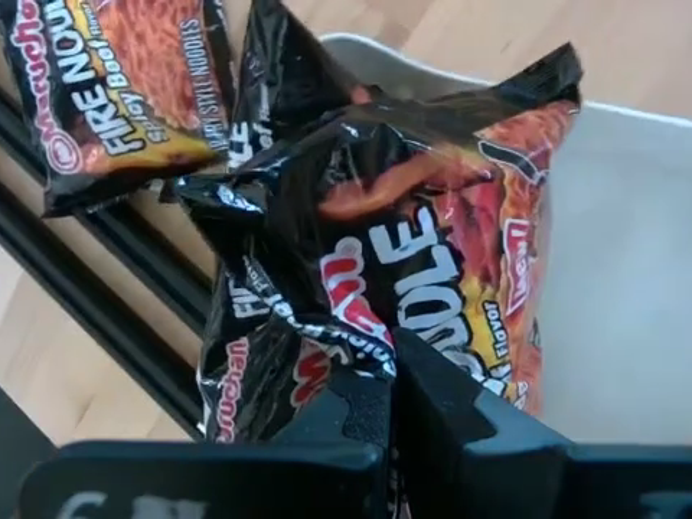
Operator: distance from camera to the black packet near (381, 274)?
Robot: Approximately 4.0 in.
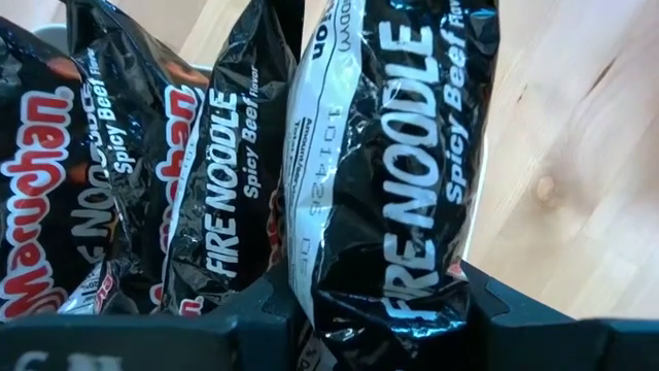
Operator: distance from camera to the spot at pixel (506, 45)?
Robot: Approximately 8.1 in.
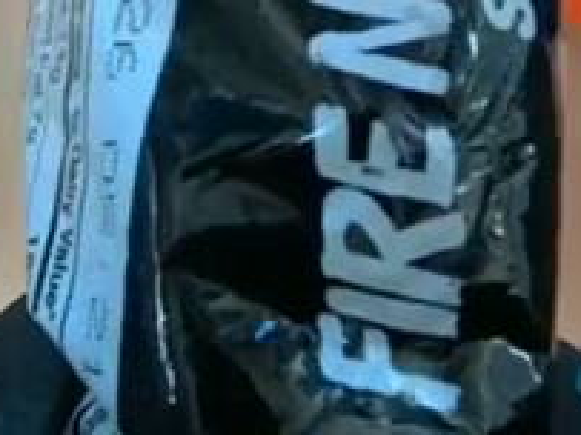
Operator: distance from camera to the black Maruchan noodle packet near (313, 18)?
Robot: Approximately 2.6 in.
